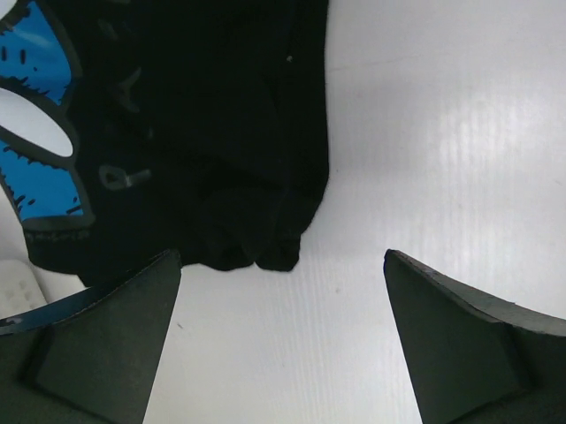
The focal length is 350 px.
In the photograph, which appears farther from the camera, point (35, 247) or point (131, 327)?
point (35, 247)

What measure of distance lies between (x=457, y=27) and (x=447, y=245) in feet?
0.377

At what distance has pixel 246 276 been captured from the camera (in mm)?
247

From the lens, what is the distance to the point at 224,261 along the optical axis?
214mm

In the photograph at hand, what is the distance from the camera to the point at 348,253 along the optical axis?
0.726 feet

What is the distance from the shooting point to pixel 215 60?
0.172 m

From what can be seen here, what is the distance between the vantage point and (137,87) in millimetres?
187

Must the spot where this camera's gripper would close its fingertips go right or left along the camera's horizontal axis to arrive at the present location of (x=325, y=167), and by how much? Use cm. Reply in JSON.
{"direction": "right", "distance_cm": 2.5}

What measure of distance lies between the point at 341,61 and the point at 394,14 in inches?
1.29

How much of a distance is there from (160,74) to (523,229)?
0.214 metres

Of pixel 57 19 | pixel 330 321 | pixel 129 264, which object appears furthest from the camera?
pixel 330 321

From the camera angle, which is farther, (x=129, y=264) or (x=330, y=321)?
(x=330, y=321)

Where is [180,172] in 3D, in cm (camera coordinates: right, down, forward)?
(-5.7, -2.4, 18.8)

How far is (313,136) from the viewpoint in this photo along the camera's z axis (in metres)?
0.194

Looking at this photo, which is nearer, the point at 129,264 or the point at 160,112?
the point at 160,112

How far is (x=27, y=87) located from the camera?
0.188 m

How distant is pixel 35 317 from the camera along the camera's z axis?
0.252 ft

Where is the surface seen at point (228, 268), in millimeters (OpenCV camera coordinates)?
(-36, 33, 220)

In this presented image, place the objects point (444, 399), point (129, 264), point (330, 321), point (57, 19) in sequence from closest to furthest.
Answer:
point (444, 399) < point (57, 19) < point (129, 264) < point (330, 321)

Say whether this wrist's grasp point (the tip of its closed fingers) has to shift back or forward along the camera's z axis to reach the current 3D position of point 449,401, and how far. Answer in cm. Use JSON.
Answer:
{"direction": "back", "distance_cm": 5.8}

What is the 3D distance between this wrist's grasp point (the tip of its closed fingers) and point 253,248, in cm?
4.8

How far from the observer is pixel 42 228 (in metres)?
0.208

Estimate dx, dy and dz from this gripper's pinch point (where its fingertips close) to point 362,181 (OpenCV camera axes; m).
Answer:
(0.047, -0.038, 0.053)

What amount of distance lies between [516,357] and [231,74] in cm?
16.1

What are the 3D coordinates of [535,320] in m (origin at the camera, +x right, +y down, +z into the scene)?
(0.055, 0.023, 0.075)

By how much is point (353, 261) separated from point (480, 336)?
0.478 feet

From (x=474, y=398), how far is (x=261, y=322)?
193 millimetres
